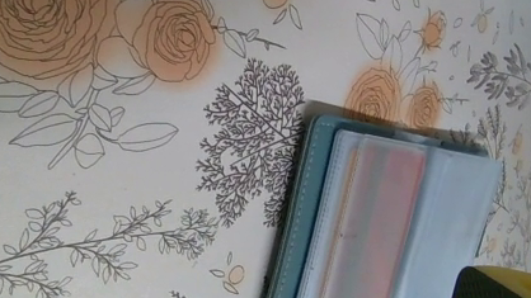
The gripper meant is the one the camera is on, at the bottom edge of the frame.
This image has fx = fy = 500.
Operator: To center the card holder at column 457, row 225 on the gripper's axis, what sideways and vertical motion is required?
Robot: right: 128 millimetres / down: 90 millimetres
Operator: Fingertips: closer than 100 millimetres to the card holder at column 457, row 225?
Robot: no
